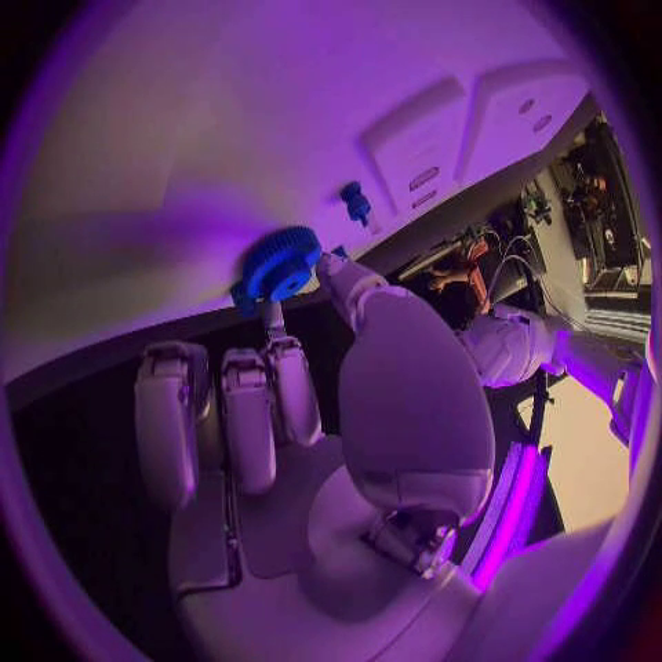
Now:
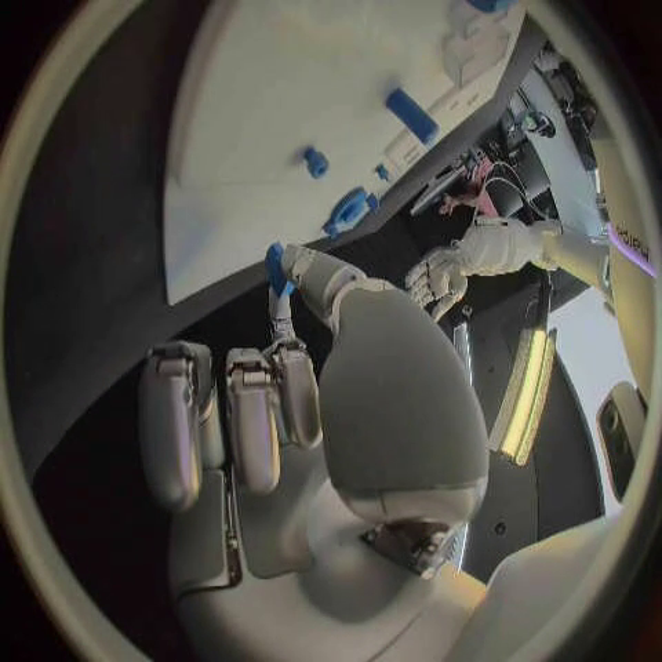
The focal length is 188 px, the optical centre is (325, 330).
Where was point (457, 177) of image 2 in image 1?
[450, 252]
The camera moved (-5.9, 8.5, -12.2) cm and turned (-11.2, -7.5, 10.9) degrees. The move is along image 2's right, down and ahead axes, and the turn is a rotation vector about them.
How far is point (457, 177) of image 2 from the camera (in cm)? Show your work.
In image 1: (450, 252)
Lens distortion: too large to triangulate
Depth by eye ≈ 107.7 cm
